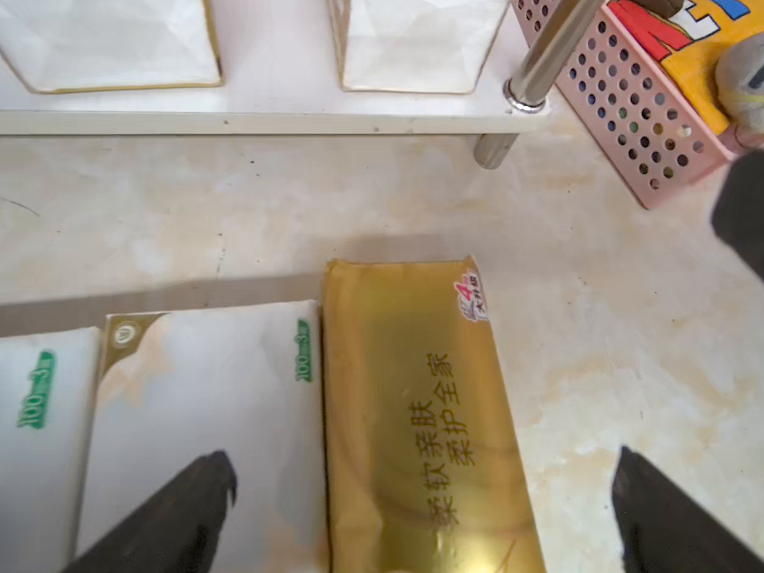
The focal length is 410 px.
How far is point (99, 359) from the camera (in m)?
0.168
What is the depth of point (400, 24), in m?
0.209
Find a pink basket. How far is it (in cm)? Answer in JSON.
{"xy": [652, 133], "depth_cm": 32.8}
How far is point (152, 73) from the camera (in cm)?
20.2
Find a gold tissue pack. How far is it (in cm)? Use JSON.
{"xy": [432, 525], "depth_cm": 14.8}
